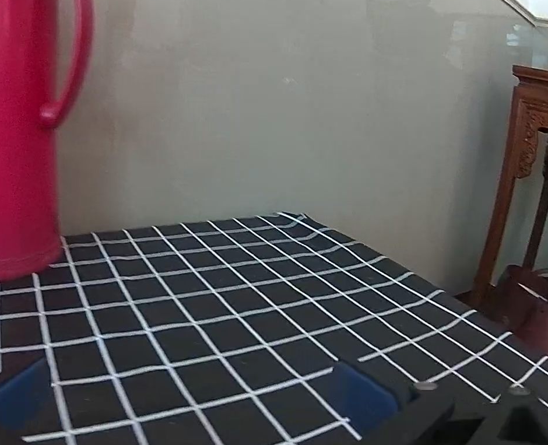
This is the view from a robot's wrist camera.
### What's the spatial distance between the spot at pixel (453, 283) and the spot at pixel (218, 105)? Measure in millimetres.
about 783 mm

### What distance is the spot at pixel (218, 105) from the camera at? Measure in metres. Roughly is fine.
about 0.56 m

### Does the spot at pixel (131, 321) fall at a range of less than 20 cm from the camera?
no

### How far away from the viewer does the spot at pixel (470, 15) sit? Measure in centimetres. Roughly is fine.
about 82 cm

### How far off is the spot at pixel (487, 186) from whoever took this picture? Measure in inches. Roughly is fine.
about 40 in

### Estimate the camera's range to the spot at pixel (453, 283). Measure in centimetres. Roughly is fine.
about 104 cm

